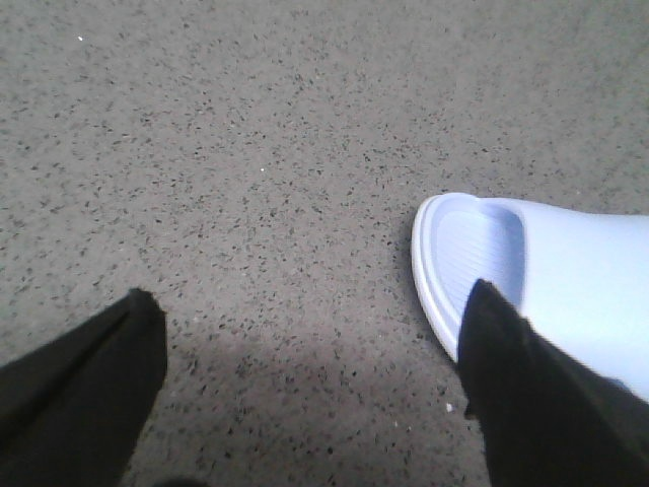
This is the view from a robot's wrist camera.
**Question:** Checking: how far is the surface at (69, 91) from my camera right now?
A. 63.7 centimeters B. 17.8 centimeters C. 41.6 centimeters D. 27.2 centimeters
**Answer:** D.

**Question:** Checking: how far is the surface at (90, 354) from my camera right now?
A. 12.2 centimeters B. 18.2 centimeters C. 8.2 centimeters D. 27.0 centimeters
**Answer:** C.

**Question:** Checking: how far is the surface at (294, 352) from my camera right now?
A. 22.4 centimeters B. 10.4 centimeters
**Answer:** A.

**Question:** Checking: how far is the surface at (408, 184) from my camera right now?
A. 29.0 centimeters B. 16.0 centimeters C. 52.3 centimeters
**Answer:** A.

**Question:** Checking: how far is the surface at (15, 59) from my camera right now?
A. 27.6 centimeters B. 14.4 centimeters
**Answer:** A.

